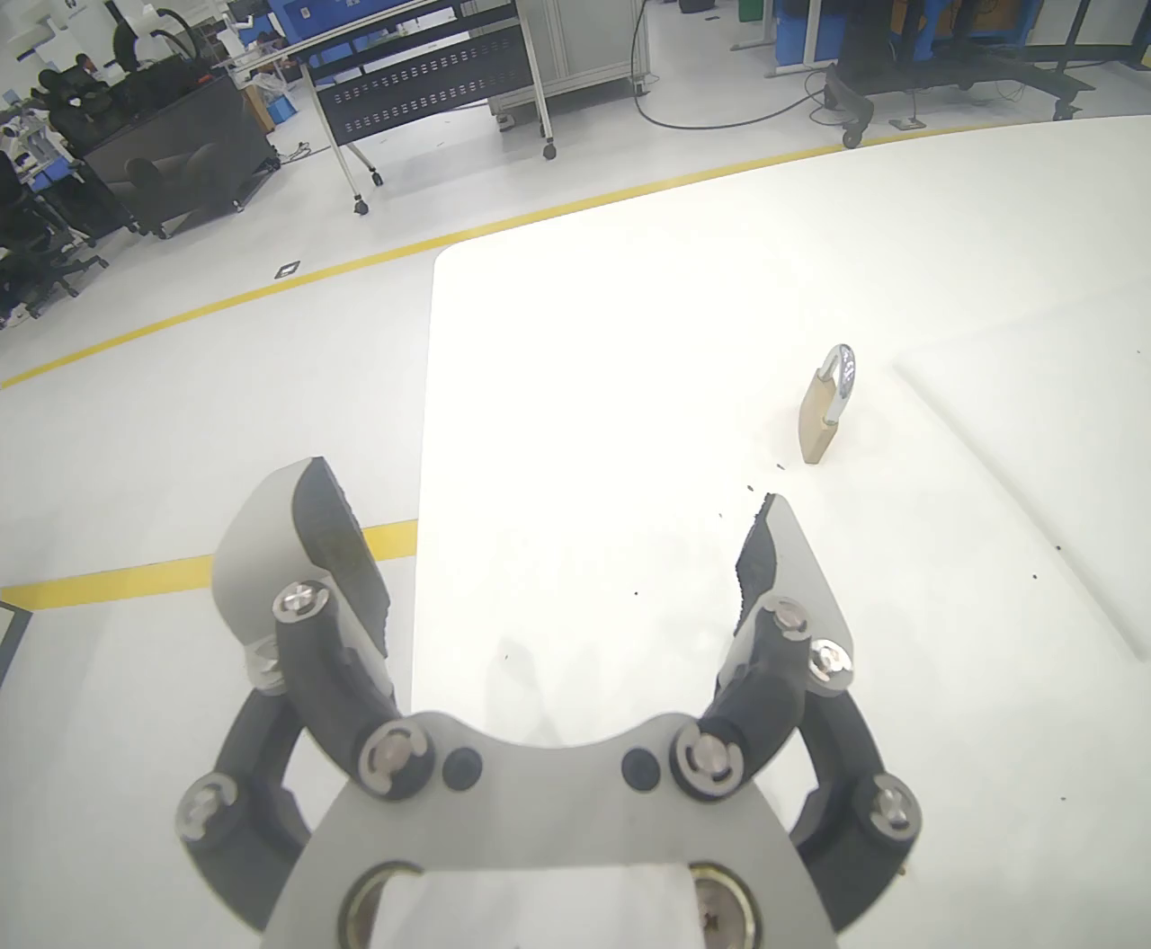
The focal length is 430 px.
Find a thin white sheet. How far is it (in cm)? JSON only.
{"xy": [1008, 466], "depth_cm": 22.4}
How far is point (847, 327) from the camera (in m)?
0.30
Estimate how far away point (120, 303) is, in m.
2.51
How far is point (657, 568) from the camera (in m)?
0.23
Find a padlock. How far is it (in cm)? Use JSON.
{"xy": [824, 409], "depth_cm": 22.3}
